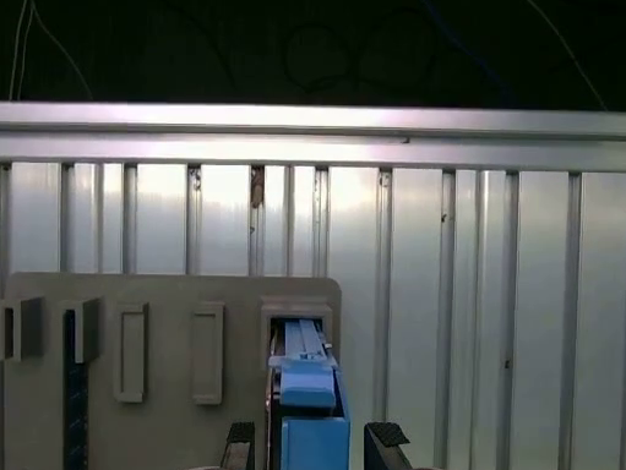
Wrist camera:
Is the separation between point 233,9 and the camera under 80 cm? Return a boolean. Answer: False
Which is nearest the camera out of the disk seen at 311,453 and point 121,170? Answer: disk seen at 311,453
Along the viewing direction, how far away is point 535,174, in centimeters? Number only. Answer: 31.7
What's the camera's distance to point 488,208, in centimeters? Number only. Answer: 31.5
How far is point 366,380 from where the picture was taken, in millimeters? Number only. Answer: 307
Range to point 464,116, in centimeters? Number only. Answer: 31.2
